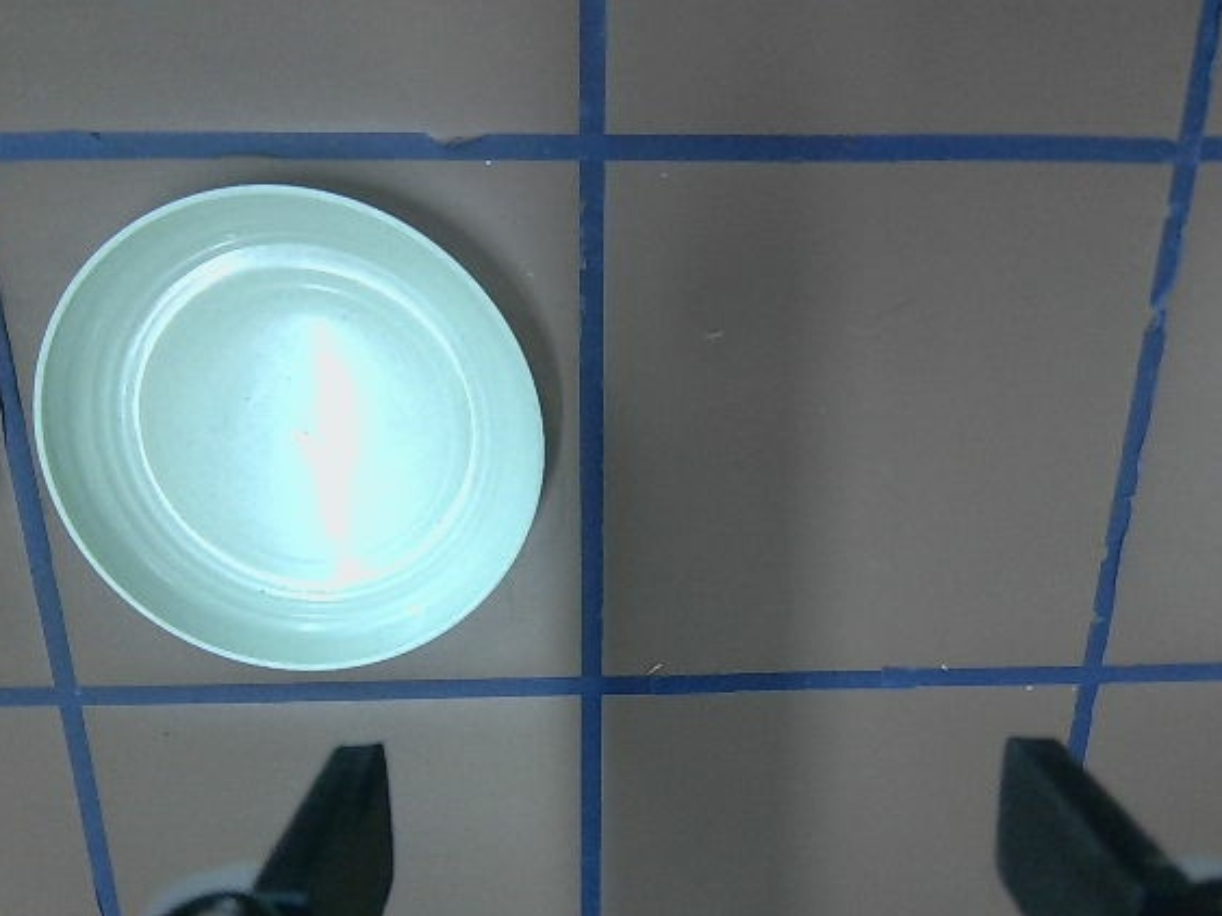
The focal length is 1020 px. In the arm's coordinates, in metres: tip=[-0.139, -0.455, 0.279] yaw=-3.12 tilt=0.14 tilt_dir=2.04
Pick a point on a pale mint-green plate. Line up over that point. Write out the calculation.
Pale mint-green plate: at (291, 448)
Going straight down, the gripper lands at: (622, 390)
Offset right in the picture ≈ -0.137 m
Offset up in the picture ≈ -0.019 m
Picture right, in the arm's axes = (cos(yaw), sin(yaw)) = (cos(-3.12), sin(-3.12)) = (-1.000, -0.022)
Picture up, in the arm's axes = (-sin(yaw), cos(yaw)) = (0.022, -1.000)
Move = offset right × picture right + offset up × picture up = -0.137 × (-1.000, -0.022) + (-0.019) × (0.022, -1.000) = (0.137, 0.022) m
Goal = tip + move = (-0.139, -0.455) + (0.137, 0.022) = (-0.002, -0.433) m
Distance to move = √(0.137² + 0.022²) = 0.139 m
Lined up before the move (within 0.02 m)? 0.139 ≥ 0.02, so no
